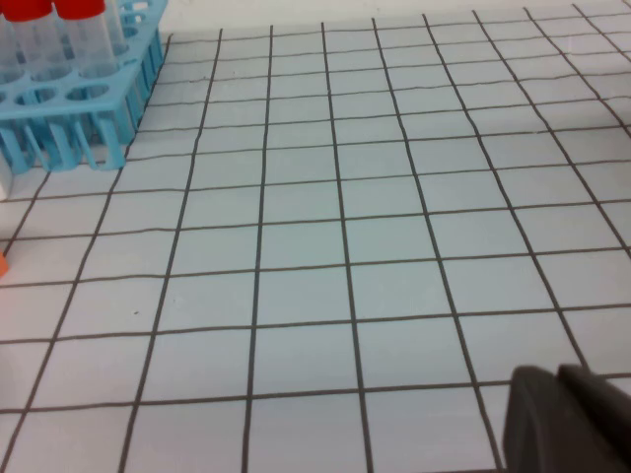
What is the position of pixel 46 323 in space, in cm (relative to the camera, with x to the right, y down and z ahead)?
(-12.6, 3.8, 28.8)

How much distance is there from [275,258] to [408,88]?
0.21m

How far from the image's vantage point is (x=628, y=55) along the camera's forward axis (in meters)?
0.47

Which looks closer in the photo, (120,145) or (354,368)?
(354,368)

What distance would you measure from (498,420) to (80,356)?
183 mm

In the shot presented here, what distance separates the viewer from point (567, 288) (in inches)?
11.45

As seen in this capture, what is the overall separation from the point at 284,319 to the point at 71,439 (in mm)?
103

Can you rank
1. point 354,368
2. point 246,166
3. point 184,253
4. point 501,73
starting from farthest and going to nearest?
point 501,73 → point 246,166 → point 184,253 → point 354,368

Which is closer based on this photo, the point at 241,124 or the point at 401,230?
the point at 401,230

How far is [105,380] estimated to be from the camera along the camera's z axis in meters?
0.26

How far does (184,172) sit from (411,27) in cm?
27.1

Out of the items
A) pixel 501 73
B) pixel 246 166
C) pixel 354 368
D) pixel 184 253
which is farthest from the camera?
pixel 501 73

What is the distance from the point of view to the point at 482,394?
248 mm

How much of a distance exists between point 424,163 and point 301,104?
11.3 cm

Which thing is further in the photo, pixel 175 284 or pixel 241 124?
pixel 241 124

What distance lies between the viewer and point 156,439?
239mm

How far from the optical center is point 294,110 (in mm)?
432

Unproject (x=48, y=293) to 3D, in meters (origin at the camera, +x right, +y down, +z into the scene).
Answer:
(-0.131, 0.025, 0.303)

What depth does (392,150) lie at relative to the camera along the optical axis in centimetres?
38.8

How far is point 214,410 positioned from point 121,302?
83mm

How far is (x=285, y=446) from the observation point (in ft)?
0.77

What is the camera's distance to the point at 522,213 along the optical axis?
33.4 centimetres

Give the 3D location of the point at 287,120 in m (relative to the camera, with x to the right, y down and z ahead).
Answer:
(-0.015, -0.088, 0.423)
